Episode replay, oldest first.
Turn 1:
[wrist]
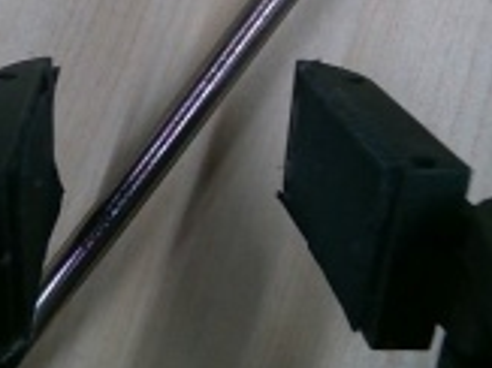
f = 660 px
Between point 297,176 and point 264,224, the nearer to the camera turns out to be point 297,176.
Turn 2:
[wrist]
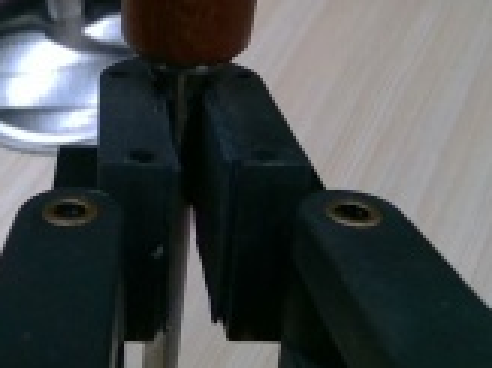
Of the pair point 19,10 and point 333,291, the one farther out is point 19,10.
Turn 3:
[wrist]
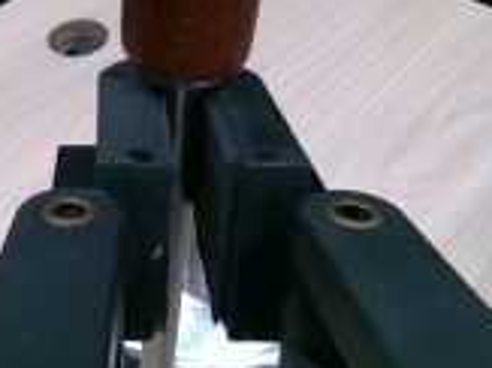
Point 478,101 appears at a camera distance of 19.1 inches.
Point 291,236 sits 3.3 inches from the camera.
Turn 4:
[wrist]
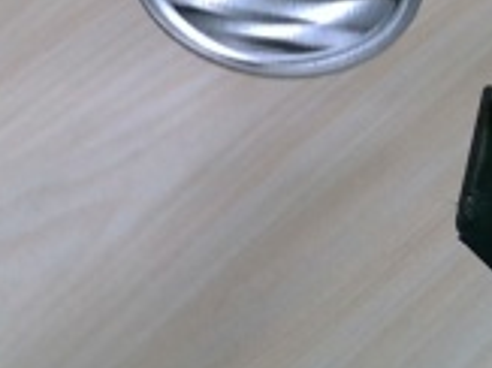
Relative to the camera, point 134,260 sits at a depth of 10.4 inches.
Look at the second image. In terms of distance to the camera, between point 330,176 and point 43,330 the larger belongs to point 330,176.
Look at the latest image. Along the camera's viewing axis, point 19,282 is 10.0 inches out.
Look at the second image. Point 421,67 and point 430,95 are 0.7 inches apart.
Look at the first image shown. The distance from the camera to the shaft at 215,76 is 4.8 inches.
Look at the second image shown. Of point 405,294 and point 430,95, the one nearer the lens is point 405,294.
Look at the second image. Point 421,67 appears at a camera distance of 13.2 inches.
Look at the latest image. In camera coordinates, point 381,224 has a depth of 11.2 inches.
